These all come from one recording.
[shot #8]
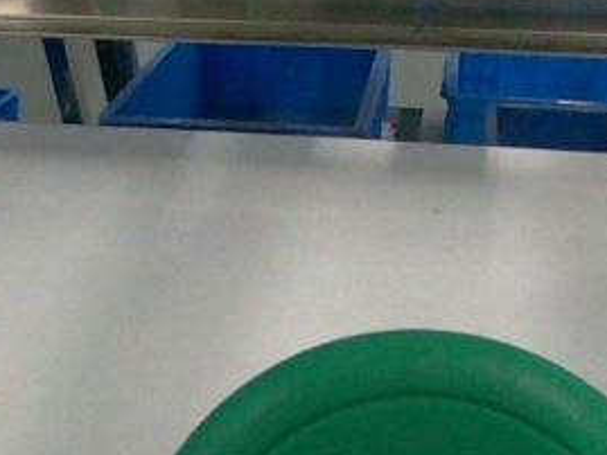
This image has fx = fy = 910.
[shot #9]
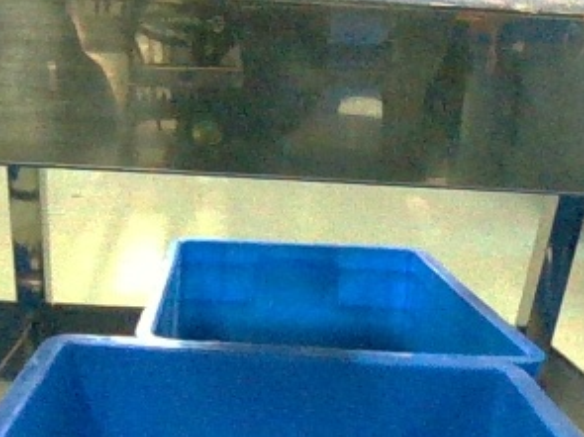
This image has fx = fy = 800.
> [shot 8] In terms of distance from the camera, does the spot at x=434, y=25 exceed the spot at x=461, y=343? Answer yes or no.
yes
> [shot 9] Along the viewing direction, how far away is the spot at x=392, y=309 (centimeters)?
~105.0 centimeters
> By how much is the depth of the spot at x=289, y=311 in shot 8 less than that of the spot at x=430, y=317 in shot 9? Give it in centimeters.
50.4 centimeters
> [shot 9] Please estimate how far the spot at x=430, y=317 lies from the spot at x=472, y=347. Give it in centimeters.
~14.9 centimeters
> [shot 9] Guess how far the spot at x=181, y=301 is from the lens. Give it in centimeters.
~99.9 centimeters
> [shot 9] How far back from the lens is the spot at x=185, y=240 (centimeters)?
~100.1 centimeters
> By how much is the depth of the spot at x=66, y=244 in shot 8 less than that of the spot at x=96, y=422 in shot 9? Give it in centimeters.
10.2 centimeters
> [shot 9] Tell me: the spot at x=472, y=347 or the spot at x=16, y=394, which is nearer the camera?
the spot at x=16, y=394
